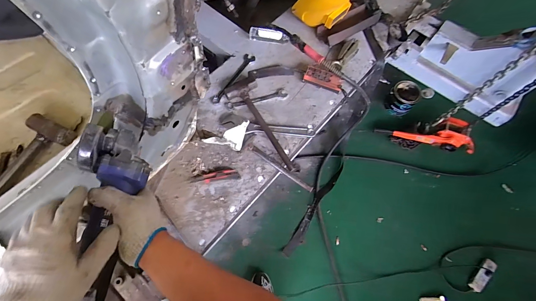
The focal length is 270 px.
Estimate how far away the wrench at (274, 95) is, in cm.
110.8
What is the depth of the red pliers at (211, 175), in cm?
98.4
